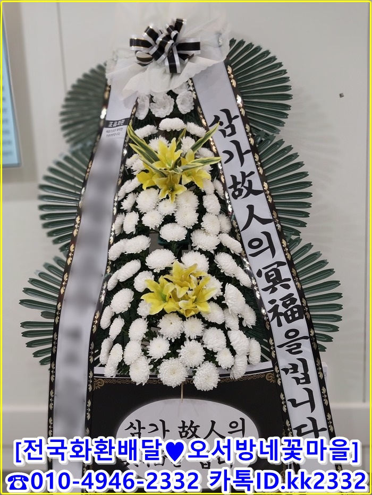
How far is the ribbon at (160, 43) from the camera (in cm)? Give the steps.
Opposite edges: (129, 46), (200, 46)
Physical size ≈ 22.5 cm
Apparent size = 200 − 129 = 71 px
Focal length ≈ 370 px
Depth = focal length × physical size / apparent size = 370 × 22.5 / 71 = 117.3 cm
